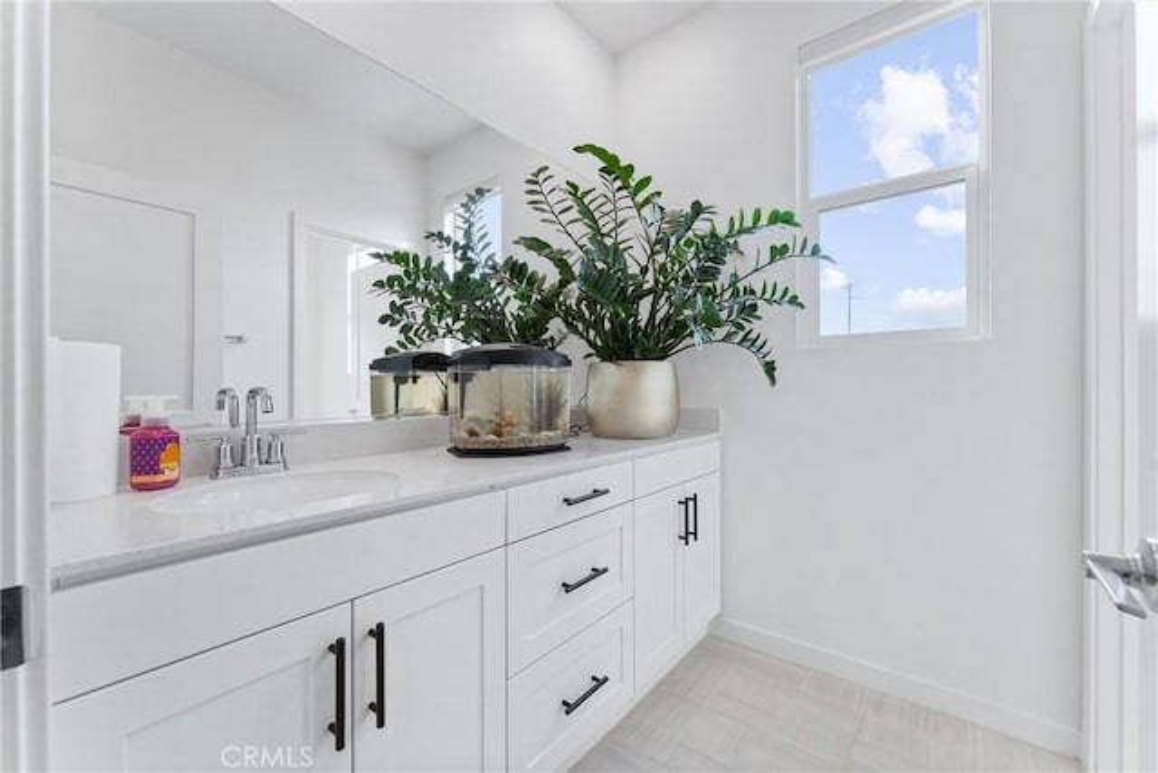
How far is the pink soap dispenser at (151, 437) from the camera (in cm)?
95.5
